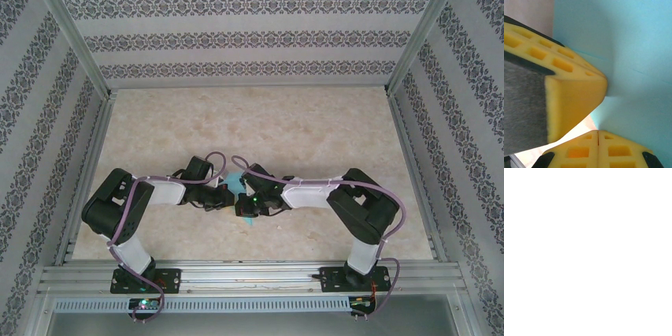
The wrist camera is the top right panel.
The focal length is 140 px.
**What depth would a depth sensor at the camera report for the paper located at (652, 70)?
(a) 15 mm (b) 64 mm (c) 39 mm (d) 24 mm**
b

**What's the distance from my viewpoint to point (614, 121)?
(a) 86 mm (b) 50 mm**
a

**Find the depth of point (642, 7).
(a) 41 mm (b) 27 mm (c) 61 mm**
c

